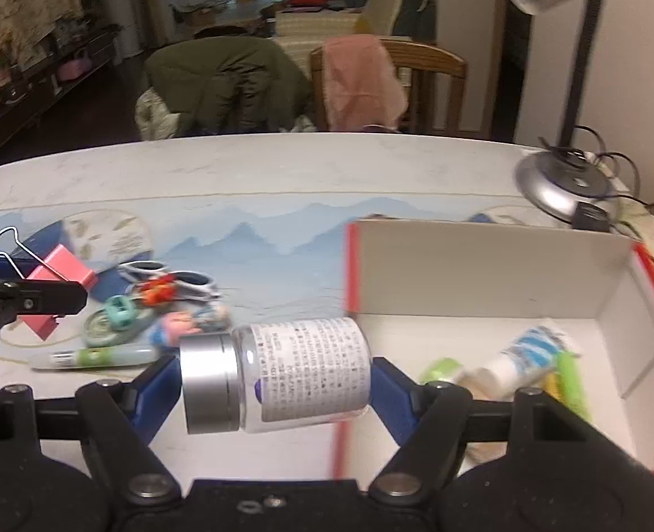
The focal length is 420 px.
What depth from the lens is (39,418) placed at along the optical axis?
0.236ft

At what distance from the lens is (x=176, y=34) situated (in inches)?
162.07

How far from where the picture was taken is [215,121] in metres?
1.33

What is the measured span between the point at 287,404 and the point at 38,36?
13.628 feet

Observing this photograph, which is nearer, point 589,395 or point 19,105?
point 589,395

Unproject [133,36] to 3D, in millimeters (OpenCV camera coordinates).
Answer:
(-2117, -2628, 3902)

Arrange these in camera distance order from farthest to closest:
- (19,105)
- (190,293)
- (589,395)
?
(19,105)
(190,293)
(589,395)

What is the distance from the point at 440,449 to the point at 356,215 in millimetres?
463

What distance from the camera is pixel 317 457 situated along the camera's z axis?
301 mm

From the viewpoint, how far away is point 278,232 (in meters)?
0.50

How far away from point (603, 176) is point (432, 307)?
413 millimetres

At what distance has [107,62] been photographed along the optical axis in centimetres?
383.0

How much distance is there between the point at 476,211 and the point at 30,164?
32.00 inches

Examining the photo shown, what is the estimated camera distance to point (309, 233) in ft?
1.63

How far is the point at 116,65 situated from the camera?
12.661ft

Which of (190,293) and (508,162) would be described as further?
(508,162)

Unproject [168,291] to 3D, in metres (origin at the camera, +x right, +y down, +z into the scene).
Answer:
(-0.152, 0.025, 0.386)

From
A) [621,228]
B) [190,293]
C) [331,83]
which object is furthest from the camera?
[331,83]

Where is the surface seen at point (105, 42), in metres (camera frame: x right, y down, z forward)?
(-2.295, -2.421, 3.587)

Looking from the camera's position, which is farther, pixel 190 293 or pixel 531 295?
pixel 190 293

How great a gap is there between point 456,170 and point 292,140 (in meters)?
0.27

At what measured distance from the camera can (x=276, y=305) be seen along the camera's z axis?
1.363 feet

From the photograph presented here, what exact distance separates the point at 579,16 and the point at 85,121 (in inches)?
129.94
